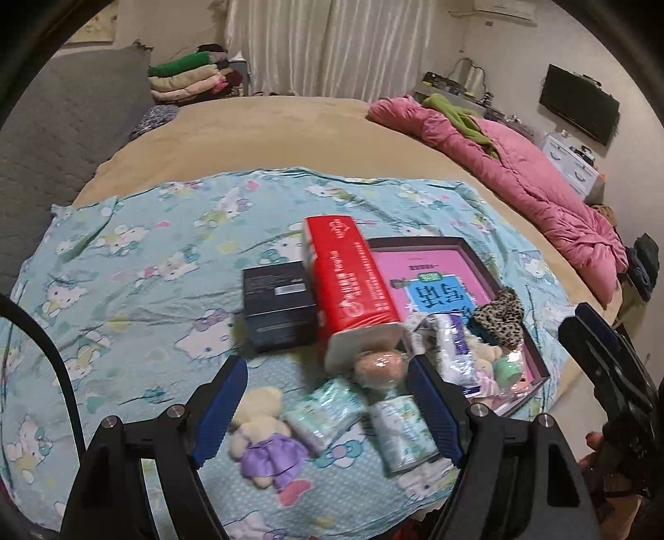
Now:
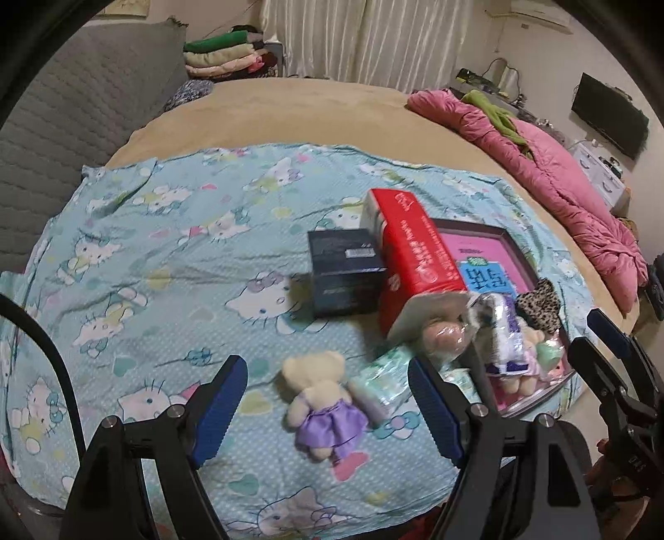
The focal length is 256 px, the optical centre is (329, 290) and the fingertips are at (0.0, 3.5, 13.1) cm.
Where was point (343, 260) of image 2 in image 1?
[274, 298]
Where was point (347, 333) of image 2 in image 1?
[287, 367]
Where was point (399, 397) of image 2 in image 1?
[335, 429]
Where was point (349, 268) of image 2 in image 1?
[279, 306]
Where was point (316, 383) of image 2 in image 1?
[253, 419]
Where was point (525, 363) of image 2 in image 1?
[475, 385]
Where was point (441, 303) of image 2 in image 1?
[370, 336]
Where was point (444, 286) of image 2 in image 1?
[372, 319]
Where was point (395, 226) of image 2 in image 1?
[325, 258]
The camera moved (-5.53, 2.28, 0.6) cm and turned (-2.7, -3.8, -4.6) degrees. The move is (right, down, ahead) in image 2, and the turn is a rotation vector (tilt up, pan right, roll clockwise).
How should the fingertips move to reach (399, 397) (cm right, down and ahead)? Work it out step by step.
Same point in image 1: (335, 429)
Lens distortion: too large to triangulate
Depth by eye ≈ 21.6 cm
Right of the camera ≈ 6.5 cm
Down from the camera ≈ 9.9 cm
From the fingertips = (right, down, depth) - fingertips = (6.5, 9.9, 21.6) - (0.0, 3.5, 13.1) = (6.5, 6.4, 8.5) cm
Is that point where the fingertips would close? no
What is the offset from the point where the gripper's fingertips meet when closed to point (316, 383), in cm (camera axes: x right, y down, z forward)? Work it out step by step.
Same point in image 1: (253, 419)
Lens distortion: too large to triangulate
Depth by eye ≈ 21.4 cm
Right of the camera ≈ -1.2 cm
Down from the camera ≈ 8.2 cm
From the fingertips = (right, down, depth) - fingertips = (-1.2, 8.2, 21.4) - (0.0, 3.5, 13.1) = (-1.2, 4.7, 8.3) cm
Is that point where the fingertips would close? no
